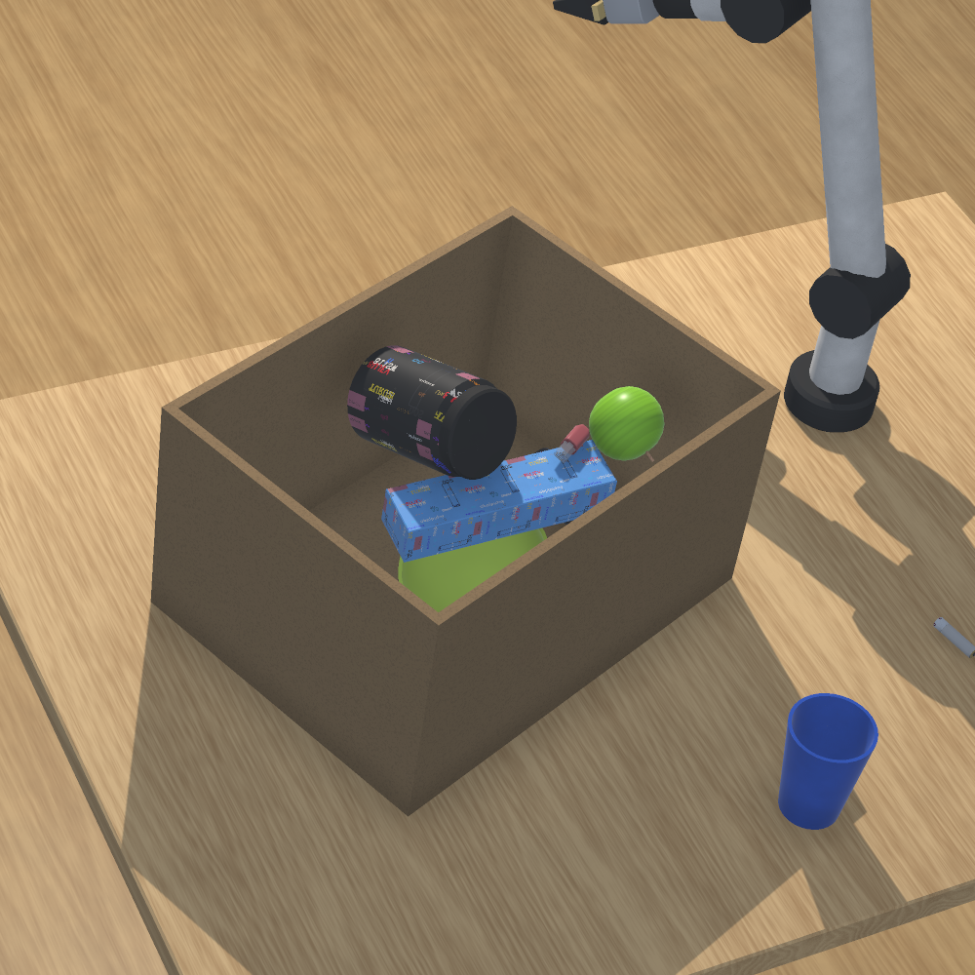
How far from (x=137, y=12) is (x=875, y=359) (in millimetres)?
1943

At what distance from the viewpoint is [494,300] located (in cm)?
247.1

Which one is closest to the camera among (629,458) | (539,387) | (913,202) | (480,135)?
(629,458)

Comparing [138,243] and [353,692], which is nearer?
[353,692]

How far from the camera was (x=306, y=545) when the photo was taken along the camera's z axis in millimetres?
2133

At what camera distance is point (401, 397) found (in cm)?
227.5

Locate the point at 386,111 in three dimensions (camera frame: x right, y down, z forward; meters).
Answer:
(-0.149, -0.556, 4.187)

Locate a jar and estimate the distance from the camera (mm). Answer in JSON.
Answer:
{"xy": [431, 412], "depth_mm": 2250}

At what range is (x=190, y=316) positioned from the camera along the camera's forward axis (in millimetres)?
3808

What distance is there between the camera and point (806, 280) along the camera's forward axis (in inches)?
108.12

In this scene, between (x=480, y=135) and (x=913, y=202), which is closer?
(x=913, y=202)

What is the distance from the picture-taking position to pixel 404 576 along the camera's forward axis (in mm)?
2341

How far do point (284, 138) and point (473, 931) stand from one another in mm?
2163

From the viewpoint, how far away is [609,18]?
2.483 metres

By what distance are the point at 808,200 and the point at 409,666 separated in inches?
86.05

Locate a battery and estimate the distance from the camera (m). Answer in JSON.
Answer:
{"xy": [955, 637], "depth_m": 2.410}

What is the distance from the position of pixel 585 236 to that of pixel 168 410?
191.1cm

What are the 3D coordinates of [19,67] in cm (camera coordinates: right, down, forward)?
(-68.8, -61.6, 415.5)

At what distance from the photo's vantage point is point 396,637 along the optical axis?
2.104 m
